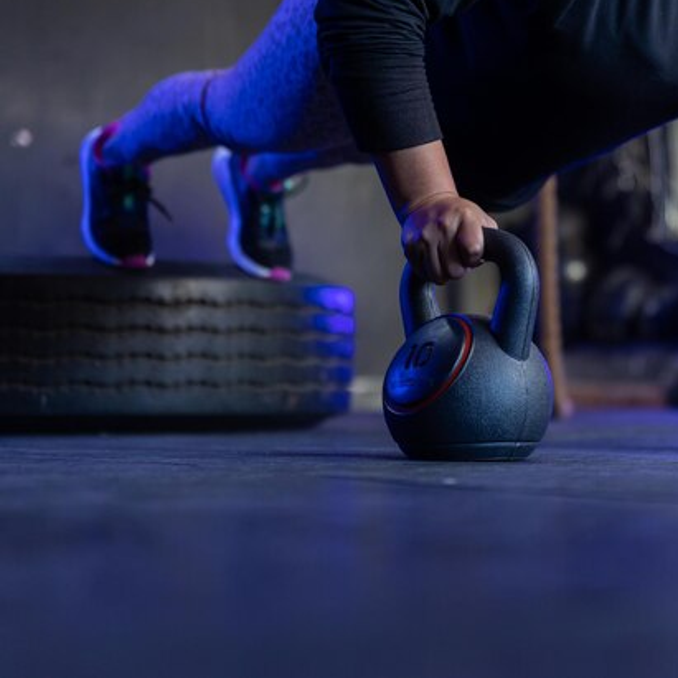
Distance (pixel x=500, y=439, the kettlebell handle at x=505, y=306) (feet) = 0.5
the kettlebell handle at x=505, y=306 observed depth (feet) = 6.4
the sneaker at x=114, y=208 camera range (feet) = 9.3
distant one of the sneaker sole at x=88, y=208, the black kettlebell at x=470, y=368 = sneaker sole
direct distance the sneaker sole at x=88, y=208–pixel x=193, y=413 (feet) = 1.2
